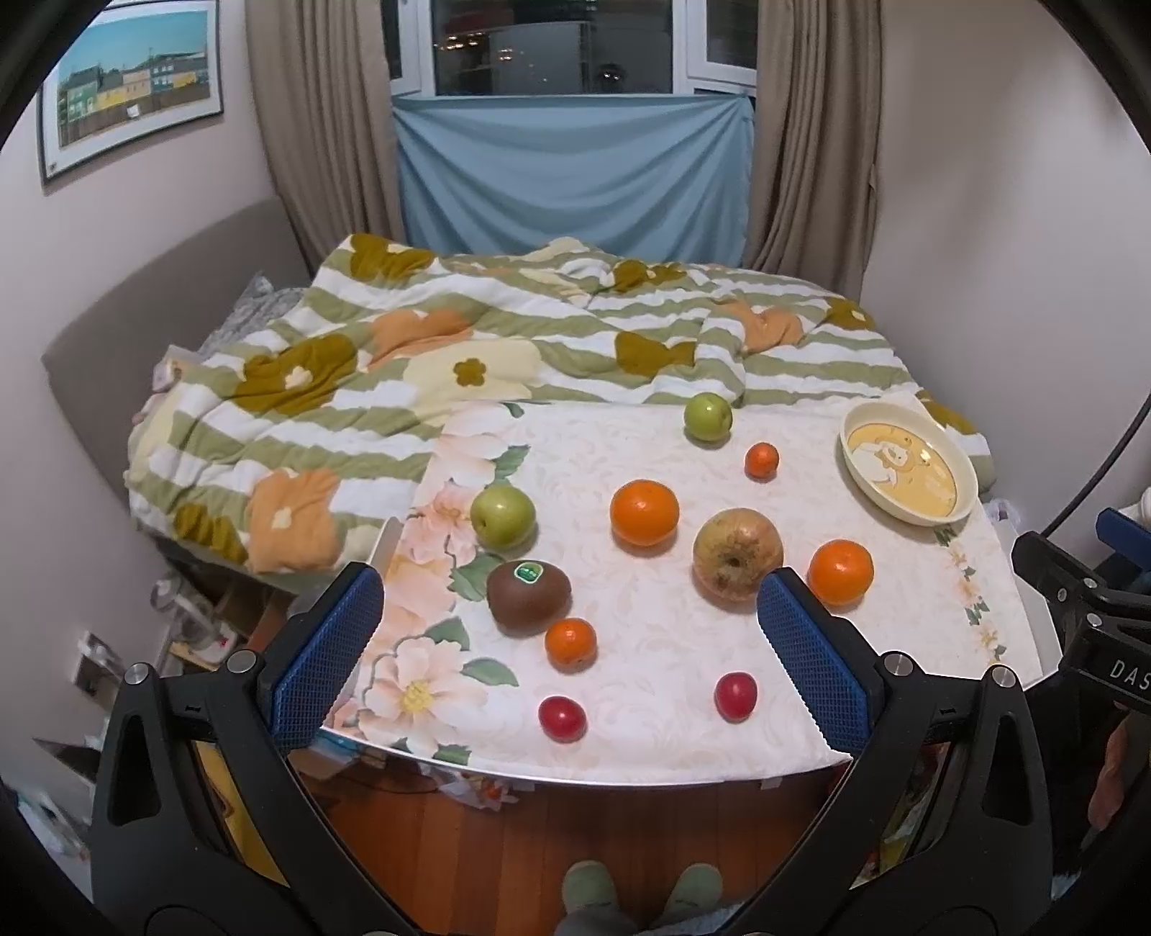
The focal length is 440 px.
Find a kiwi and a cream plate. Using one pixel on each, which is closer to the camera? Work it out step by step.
Kiwi: at (529, 595), depth ≈ 30.5 cm
Cream plate: at (908, 460), depth ≈ 42.5 cm
Comparison: 30.5 < 42.5
Closer: kiwi
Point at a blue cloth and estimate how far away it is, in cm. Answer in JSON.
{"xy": [572, 173], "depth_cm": 139.2}
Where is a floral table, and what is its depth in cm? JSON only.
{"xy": [648, 742], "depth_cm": 24.9}
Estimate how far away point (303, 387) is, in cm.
87.3
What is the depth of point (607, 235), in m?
1.540
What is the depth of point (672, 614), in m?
0.326
